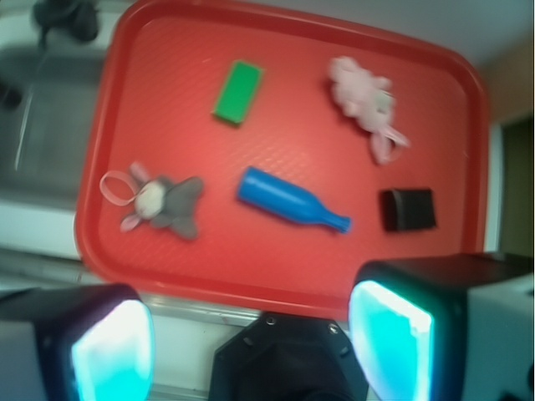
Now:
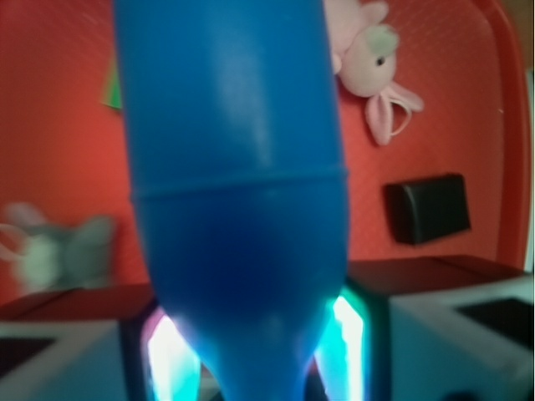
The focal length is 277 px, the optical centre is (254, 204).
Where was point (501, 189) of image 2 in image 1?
[467, 210]
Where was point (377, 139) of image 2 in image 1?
[376, 160]
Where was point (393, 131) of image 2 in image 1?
[386, 156]
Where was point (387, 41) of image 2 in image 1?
[384, 98]
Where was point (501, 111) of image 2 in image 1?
[469, 155]
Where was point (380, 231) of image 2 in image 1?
[374, 223]
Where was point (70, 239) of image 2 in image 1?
[175, 187]
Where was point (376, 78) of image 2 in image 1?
[376, 120]
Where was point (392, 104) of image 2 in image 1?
[387, 138]
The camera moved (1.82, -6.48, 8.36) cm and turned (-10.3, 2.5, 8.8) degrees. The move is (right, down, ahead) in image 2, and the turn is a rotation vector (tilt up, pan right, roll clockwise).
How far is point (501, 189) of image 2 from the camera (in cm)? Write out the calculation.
Match in image 1: (467, 210)
Lens distortion: too large to triangulate
Depth ≈ 19.2 cm
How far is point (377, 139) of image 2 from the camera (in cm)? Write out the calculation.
Match in image 1: (376, 160)
Lens distortion: small
Corrected for the turn = (376, 160) rotated by (10.3, -2.5, -8.8) degrees = (355, 90)
Disparity in y = 90 − 139 = -49 px
Pixels from centre = 90 − 204 = -114 px
Depth = (focal length × move down − pixels from centre × move ahead) ÷ disparity = (277 × (-6.48) − (-114) × 8.36) ÷ (-49) = (-1794.96 − (-953.04)) ÷ (-49) = -841.92 ÷ (-49) = 17.2 cm
